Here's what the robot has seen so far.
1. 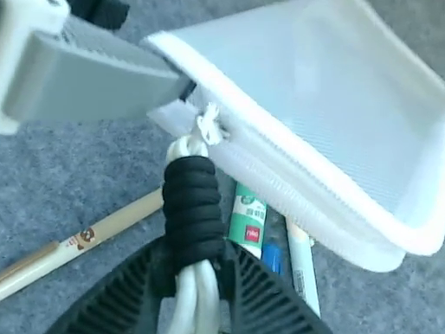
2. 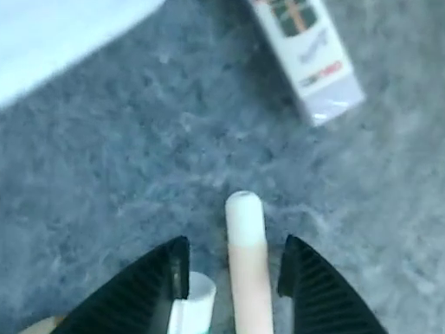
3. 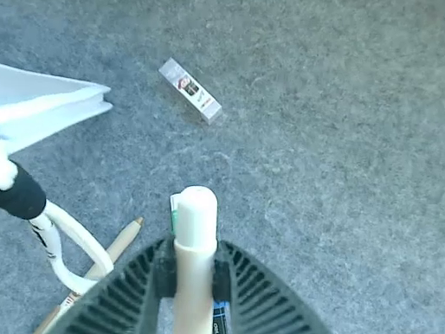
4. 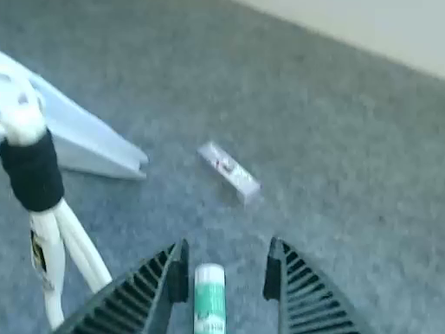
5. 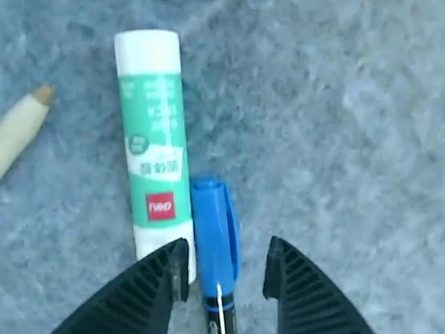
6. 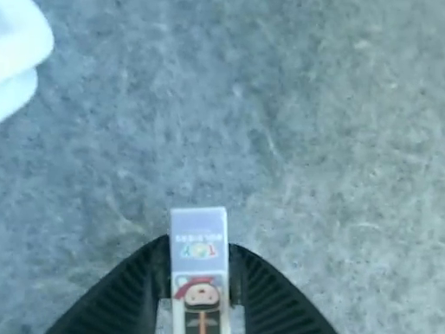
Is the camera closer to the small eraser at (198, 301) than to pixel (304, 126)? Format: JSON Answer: {"estimate": true}
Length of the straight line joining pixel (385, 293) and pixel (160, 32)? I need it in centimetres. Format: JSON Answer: {"estimate_cm": 13.1}
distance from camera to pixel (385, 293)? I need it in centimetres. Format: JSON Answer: {"estimate_cm": 15.8}
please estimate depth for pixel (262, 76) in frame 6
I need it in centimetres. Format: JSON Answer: {"estimate_cm": 13.7}
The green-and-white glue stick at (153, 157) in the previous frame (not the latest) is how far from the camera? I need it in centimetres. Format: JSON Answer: {"estimate_cm": 11.8}
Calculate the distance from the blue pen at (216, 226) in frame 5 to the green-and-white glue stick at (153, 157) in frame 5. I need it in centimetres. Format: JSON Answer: {"estimate_cm": 3.2}
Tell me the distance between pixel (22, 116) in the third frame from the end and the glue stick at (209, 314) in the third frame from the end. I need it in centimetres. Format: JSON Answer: {"estimate_cm": 15.3}
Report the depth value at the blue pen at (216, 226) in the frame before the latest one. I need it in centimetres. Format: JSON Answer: {"estimate_cm": 12.9}
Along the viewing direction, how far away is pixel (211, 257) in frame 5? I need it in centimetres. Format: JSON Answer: {"estimate_cm": 13.1}
